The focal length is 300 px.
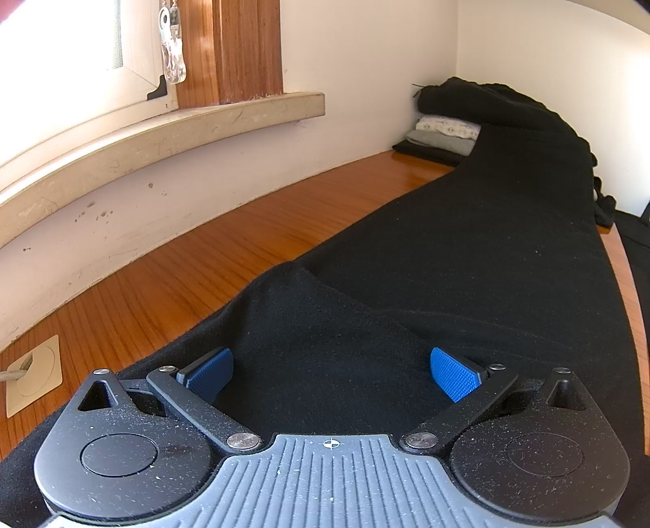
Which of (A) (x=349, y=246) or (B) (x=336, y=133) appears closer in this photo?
(A) (x=349, y=246)

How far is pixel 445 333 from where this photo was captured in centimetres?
16.9

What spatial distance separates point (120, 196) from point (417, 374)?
26.1 centimetres

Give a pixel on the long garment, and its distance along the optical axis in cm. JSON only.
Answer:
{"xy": [467, 252], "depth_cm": 23.9}

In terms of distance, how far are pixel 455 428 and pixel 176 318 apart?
185 mm

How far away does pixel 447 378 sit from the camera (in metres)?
0.117

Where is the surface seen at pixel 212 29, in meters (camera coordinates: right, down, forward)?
(-0.111, -0.228, 0.195)

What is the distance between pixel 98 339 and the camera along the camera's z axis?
16.8 centimetres

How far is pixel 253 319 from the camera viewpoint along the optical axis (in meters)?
0.156

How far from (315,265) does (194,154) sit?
0.534 ft

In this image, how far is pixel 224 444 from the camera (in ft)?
0.198

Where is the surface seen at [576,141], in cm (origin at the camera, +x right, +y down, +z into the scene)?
(42.7, -23.7, 36.5)

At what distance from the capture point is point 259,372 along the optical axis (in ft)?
0.452

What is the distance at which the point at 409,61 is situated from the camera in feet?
1.471

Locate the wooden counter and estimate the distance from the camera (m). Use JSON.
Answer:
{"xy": [211, 260], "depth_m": 0.242}

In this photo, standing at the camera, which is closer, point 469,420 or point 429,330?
point 469,420

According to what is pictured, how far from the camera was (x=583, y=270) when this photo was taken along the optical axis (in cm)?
22.1

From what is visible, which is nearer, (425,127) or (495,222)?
(495,222)

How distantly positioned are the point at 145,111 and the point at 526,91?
76.8 centimetres
